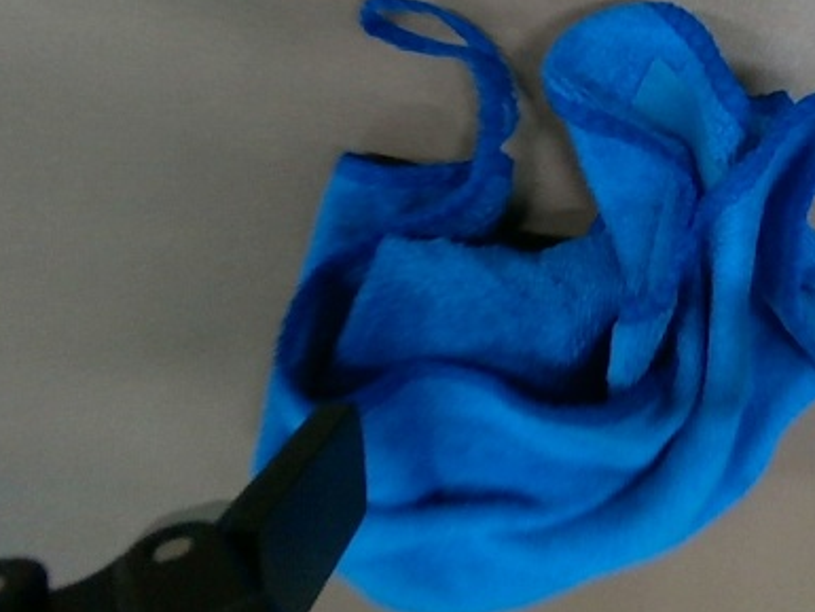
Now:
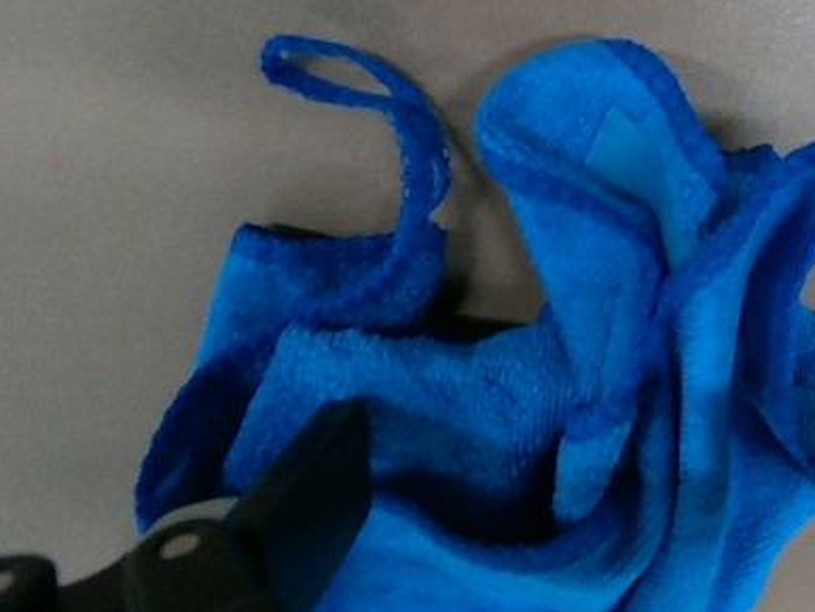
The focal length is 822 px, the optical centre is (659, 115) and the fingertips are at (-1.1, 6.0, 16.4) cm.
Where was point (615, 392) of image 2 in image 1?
[660, 285]
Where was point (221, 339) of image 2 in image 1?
[327, 246]
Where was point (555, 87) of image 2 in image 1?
[609, 41]
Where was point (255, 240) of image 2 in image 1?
[357, 165]
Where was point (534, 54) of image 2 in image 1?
[591, 13]
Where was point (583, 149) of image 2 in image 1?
[630, 92]
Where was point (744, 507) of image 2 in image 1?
[757, 388]
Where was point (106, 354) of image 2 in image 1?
[228, 256]
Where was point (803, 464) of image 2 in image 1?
[807, 351]
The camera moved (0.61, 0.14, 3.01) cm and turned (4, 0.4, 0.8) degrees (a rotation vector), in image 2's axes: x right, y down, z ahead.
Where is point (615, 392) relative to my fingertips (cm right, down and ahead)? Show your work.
Same point in image 1: (660, 285)
Lens distortion: small
Without the rotation = (660, 285) rotated by (-4, -0.4, -0.8) degrees = (657, 346)
Parallax in y = 346 − 392 = -46 px
Pixels from centre = 346 − 115 = 231 px
Depth = (focal length × move down − pixels from centre × move ahead) / parallax = (822 × 0.14 − 231 × 3.01) / (-46) = (115.08 − 695.31) / (-46) = -580.23 / (-46) = 12.6 cm
Right of the camera = (x − centre x) × depth / focal length = (615 − 659) × 12.6 / 822 = -0.7 cm
Down from the camera = (y − centre y) × depth / focal length = (392 − 115) × 12.6 / 822 = 4.2 cm
Offset = (right, down, depth) − fingertips = (-0.7, 4.2, 12.6) − (-1.1, 6.0, 16.4) = (0.4, -1.8, -3.8) cm
Between the fingers? no
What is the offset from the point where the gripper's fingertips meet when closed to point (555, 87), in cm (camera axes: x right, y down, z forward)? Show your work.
Same point in image 1: (609, 41)
Lens distortion: small
Without the rotation = (609, 41) rotated by (-4, -0.4, -0.8) degrees = (603, 99)
Parallax in x = 603 − 555 = 48 px
Pixels from centre = 603 − 659 = -56 px
Depth = (focal length × move right − pixels from centre × move ahead) / parallax = (822 × 0.61 − (-56) × 3.01) / 48 = (501.42 − (-168.56)) / 48 = 669.98 / 48 = 14.0 cm
Right of the camera = (x − centre x) × depth / focal length = (555 − 659) × 14.0 / 822 = -1.8 cm
Down from the camera = (y − centre y) × depth / focal length = (87 − 115) × 14.0 / 822 = -0.5 cm
Offset = (right, down, depth) − fingertips = (-1.8, -0.5, 14.0) − (-1.1, 6.0, 16.4) = (-0.7, -6.5, -2.4) cm
Between the fingers? no
